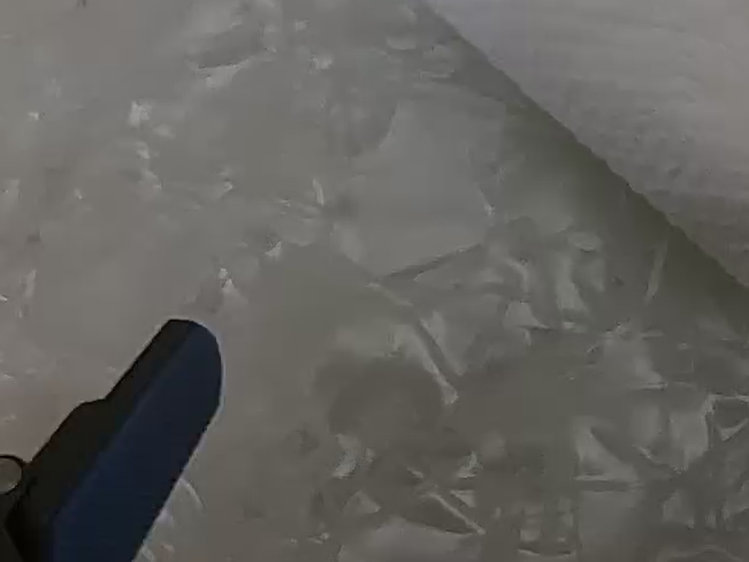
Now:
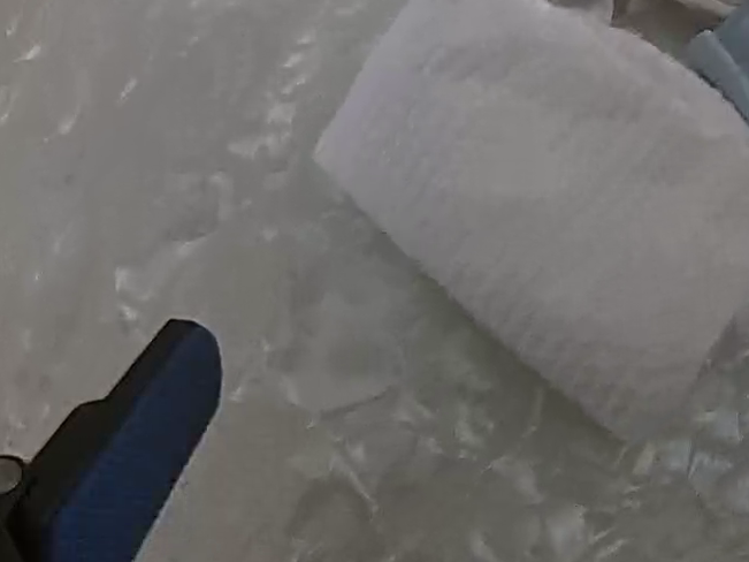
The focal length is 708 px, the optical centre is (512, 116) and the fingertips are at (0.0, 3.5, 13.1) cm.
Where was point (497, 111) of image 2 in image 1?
out of view
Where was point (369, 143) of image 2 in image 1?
out of view
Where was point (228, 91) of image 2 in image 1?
out of view
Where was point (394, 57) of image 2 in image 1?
out of view
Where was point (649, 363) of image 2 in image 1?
out of view
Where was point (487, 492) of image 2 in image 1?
[596, 374]
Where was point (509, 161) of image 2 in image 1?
out of view
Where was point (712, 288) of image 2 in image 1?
out of view
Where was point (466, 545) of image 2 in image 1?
[569, 443]
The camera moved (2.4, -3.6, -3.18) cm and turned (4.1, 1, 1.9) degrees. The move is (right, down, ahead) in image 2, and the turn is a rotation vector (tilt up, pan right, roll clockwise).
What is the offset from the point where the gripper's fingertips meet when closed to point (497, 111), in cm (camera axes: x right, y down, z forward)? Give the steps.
Same point in image 1: out of view, so can't triangulate
Depth by eye ~ 18.8 cm
Right of the camera = (x - centre x) * depth / focal length = (497 - 512) * 18.8 / 708 = -0.4 cm
Down from the camera = (y - centre y) * depth / focal length = (111 - 116) * 18.8 / 708 = -0.1 cm
Offset = (right, down, depth) - fingertips = (-0.4, -0.1, 18.8) - (0.0, 3.5, 13.1) = (-0.4, -3.6, 5.7) cm
If I closed now, would that point be between the fingertips? no
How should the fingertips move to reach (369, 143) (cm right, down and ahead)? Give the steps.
Same point in image 1: out of view, so can't triangulate
Depth by eye ~ 19.2 cm
Right of the camera = (x - centre x) * depth / focal length = (369 - 512) * 19.2 / 708 = -3.9 cm
Down from the camera = (y - centre y) * depth / focal length = (143 - 116) * 19.2 / 708 = 0.7 cm
Offset = (right, down, depth) - fingertips = (-3.9, 0.7, 19.2) - (0.0, 3.5, 13.1) = (-3.9, -2.8, 6.1) cm
If I closed now, would that point be between the fingertips? no
